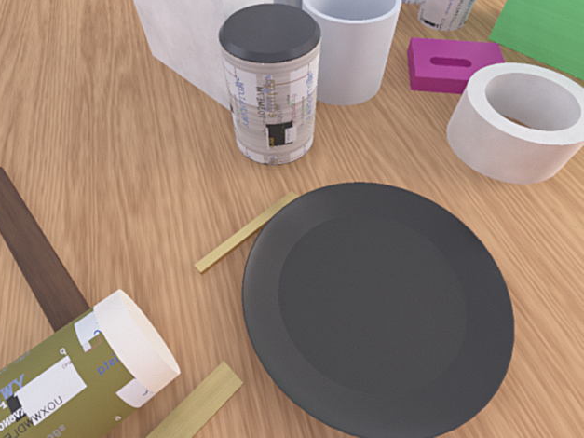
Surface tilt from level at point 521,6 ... 90 deg
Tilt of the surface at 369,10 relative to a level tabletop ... 90 deg
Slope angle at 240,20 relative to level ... 0 deg
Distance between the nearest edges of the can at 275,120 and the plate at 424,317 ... 45 millimeters
